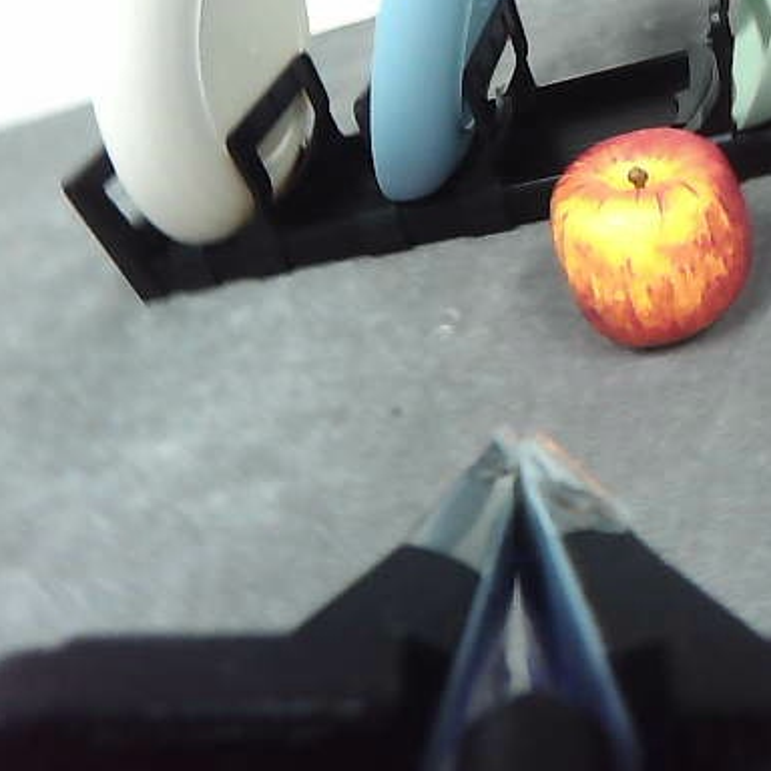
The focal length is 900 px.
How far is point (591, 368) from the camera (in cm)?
33.5
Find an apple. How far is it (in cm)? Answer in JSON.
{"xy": [649, 219], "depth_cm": 29.1}
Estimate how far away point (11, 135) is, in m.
0.917
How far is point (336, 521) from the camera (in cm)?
31.7
